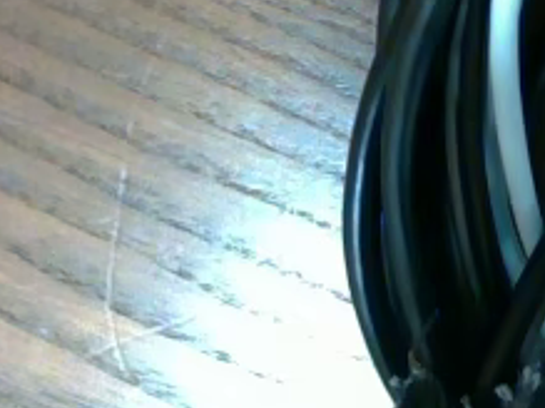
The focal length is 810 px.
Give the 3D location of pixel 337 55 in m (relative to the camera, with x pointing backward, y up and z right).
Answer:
(-0.105, 0.019, 0.009)

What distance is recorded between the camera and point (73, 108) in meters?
0.120

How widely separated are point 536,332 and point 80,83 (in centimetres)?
7.0

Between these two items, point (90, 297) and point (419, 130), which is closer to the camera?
point (419, 130)

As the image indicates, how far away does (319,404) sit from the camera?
118 mm

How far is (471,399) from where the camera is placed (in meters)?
0.095

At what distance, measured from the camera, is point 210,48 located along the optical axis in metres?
0.111

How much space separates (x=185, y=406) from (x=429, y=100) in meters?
0.061

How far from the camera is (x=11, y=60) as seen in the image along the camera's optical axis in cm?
12.1

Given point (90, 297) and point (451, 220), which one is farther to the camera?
point (90, 297)

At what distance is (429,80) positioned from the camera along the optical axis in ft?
0.304

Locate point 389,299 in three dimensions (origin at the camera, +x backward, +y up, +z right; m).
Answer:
(-0.103, -0.012, 0.015)

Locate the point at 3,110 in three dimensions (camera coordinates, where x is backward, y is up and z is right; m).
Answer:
(-0.124, 0.013, -0.036)

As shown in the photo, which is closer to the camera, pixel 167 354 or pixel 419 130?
pixel 419 130

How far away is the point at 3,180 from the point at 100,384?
33 millimetres

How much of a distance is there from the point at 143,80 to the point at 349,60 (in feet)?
0.094

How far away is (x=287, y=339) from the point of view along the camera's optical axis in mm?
117

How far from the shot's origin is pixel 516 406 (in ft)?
0.282

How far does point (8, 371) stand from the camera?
135 millimetres

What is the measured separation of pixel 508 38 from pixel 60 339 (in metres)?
0.080
